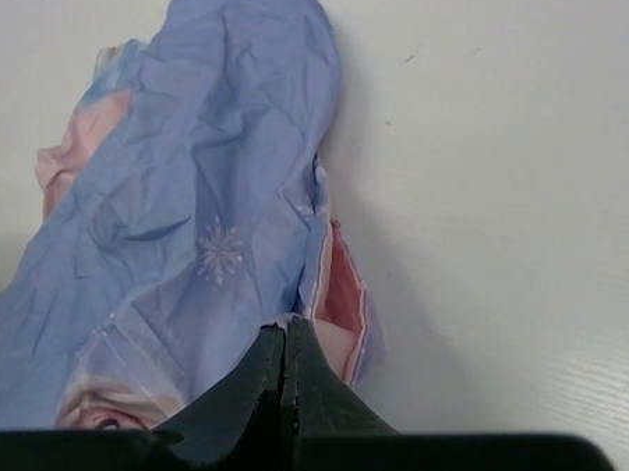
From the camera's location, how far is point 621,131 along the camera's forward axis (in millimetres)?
309

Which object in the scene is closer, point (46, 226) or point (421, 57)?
point (421, 57)

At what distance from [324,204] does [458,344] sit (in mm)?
111

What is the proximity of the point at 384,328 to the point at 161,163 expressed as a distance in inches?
6.94

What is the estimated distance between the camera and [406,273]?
1.083 feet

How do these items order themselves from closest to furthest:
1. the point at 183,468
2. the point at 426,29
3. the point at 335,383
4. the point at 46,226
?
the point at 183,468
the point at 335,383
the point at 426,29
the point at 46,226

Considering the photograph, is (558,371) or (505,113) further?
(505,113)

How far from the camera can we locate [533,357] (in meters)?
0.29

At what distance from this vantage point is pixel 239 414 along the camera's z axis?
0.272 feet

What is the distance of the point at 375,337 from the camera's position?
314mm

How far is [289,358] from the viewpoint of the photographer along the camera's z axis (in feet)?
0.37

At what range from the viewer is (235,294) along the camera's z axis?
33.5 cm

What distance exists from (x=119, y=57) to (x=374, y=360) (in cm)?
33.6

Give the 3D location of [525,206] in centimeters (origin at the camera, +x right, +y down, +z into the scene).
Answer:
(12.0, -1.6, 31.6)

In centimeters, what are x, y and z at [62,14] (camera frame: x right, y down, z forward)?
(-24.0, -21.0, 52.8)

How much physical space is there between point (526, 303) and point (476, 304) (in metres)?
0.03

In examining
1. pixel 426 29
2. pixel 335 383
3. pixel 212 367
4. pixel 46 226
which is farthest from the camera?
pixel 46 226

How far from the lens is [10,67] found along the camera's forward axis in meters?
0.54

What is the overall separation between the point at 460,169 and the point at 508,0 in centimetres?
12.2

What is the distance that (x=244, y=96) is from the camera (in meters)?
0.39

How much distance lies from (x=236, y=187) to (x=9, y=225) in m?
0.23

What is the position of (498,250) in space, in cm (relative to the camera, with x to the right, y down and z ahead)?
(10.5, 0.8, 31.4)

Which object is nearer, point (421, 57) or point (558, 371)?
point (558, 371)
